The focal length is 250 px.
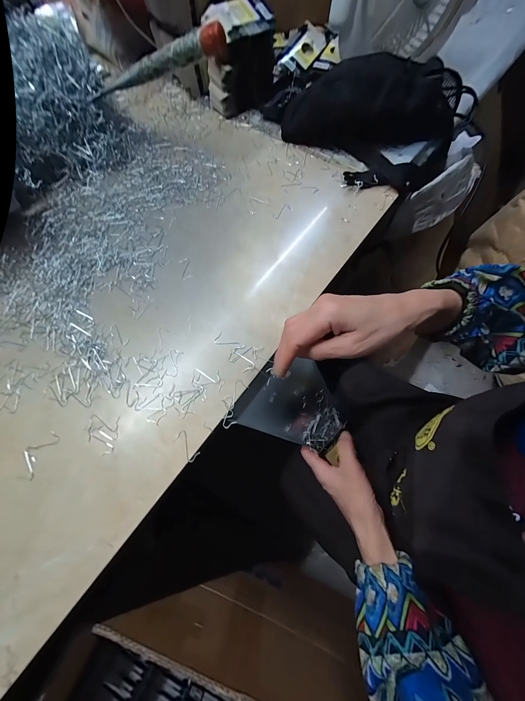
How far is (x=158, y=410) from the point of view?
0.291 m

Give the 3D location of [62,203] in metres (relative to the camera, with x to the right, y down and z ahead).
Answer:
(-0.328, -0.241, 0.404)

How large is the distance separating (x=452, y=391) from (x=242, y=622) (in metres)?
1.046

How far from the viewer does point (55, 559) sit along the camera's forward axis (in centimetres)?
24.5

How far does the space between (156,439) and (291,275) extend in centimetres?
27.2

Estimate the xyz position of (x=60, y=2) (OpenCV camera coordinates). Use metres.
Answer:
(-0.406, -0.698, 0.496)

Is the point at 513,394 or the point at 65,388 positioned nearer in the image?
the point at 513,394

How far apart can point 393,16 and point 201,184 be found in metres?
0.442

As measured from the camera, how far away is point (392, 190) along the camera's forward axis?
40.0cm

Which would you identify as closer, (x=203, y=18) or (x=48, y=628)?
(x=48, y=628)

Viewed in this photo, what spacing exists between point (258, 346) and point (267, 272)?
0.115 metres

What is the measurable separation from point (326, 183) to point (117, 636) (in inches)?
25.54

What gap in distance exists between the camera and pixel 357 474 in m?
0.308

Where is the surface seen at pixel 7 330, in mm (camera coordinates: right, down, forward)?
(-339, -27, 329)

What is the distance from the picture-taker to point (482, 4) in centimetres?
61.7

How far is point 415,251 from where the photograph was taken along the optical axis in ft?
2.040

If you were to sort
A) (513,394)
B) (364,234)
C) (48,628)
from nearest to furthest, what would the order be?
(513,394) < (48,628) < (364,234)

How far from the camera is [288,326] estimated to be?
0.841 ft

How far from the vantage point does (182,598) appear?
0.342 m

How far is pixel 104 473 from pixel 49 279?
284mm

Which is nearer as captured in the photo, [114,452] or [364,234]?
[114,452]

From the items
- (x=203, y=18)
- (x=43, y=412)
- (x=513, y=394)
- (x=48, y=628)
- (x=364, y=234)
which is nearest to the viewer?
(x=513, y=394)

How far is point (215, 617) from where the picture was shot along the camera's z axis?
0.331 metres
